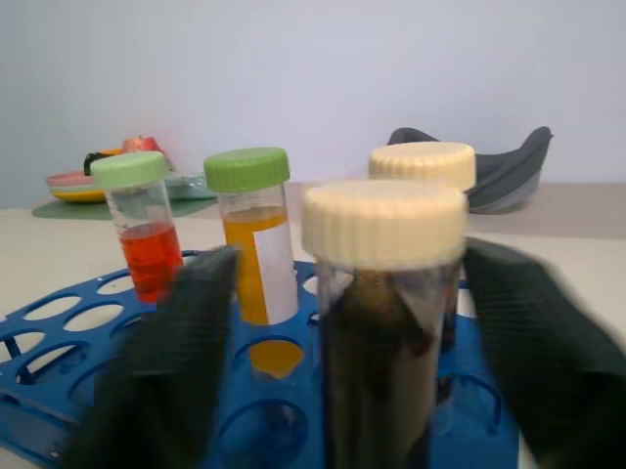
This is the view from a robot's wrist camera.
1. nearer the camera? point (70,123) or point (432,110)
point (432,110)
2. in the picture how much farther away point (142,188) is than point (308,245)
11.1 cm
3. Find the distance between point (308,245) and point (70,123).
90.4 cm
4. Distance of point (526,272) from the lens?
7.5 cm
